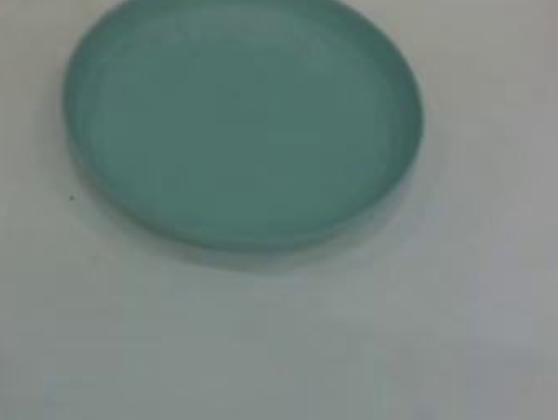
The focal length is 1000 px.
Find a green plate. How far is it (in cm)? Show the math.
Position in the image: (245, 113)
Edge pixels: (65, 114), (421, 114)
Apparent size = 421 - 65 = 356 px
Physical size ≈ 20.5 cm
Depth = focal length × physical size / apparent size = 1000 × 20.5 / 356 = 57.6 cm
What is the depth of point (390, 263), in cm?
54.6
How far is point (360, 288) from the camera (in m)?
0.538
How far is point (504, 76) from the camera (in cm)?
62.2
